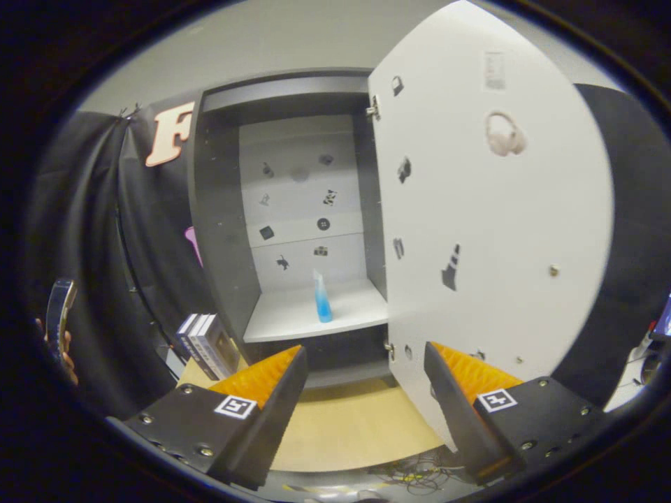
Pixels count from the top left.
The wooden tabletop at pixel (352,426) appears at a camera distance of 16.8 inches.
Between the surface at (521,210) and the dark cabinet at pixel (220,209), the one closer to the camera is the surface at (521,210).
The image puts the small blue bottle at pixel (321,299) at a depth of 19.4 inches.
The depth of the surface at (265,189) is 25.8 inches.
Looking through the camera, the surface at (526,268) is about 4.9 inches away.
Measured from the camera, the surface at (440,193) is 8.8 inches away.
